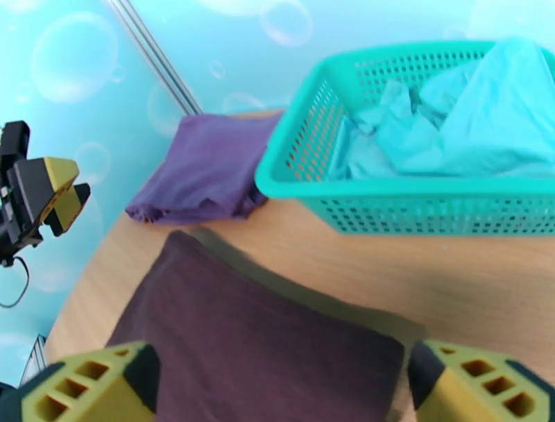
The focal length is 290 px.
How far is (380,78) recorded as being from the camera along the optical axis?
0.340 m

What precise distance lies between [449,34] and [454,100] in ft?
0.486

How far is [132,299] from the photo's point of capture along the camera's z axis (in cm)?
33.9

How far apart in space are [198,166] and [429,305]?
1.287 ft

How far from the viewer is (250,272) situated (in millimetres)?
320

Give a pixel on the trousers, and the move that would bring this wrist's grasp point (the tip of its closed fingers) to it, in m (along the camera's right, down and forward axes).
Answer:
(257, 332), offset (-0.026, 0.050, 0.150)

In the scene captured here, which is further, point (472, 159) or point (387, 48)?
point (387, 48)

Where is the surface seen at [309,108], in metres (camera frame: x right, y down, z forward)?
(0.027, -0.121, 0.307)

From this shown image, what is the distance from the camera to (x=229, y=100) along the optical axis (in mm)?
651

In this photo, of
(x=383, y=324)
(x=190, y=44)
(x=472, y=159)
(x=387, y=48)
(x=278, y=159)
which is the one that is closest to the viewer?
(x=472, y=159)

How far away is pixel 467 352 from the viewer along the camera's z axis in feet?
0.240

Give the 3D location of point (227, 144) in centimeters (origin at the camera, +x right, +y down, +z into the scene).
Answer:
(-9.2, -11.9, 45.2)

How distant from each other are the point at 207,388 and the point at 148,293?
0.154 meters

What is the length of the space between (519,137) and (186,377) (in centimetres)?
35.7

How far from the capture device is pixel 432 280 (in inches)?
8.87

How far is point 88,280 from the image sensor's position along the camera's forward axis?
1.552 ft

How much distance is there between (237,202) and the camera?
1.139 feet

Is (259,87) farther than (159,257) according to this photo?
Yes
